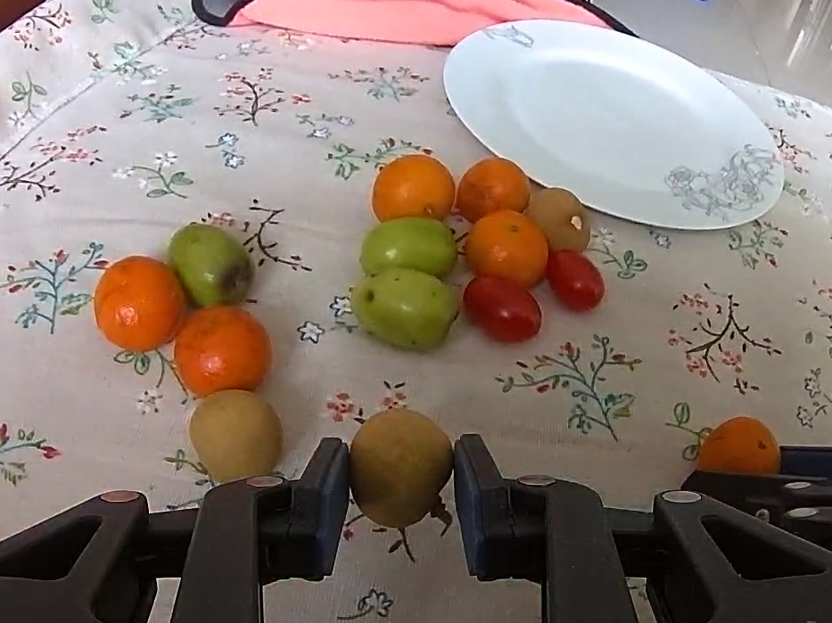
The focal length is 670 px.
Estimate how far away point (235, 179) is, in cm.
28.9
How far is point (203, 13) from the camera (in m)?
0.413
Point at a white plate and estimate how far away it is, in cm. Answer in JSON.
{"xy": [606, 117], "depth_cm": 36.5}
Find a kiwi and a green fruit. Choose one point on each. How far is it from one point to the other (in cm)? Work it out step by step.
Kiwi: pixel (398, 450), depth ≈ 14.1 cm
Green fruit: pixel (403, 306), depth ≈ 22.2 cm
Offset across the image ≈ 3.0 cm
Depth offset = 22.2 − 14.1 = 8.1 cm
Distance = √(offset across the image² + depth offset²) = √(3.0² + 8.1²) = 8.6 cm
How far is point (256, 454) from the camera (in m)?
0.182
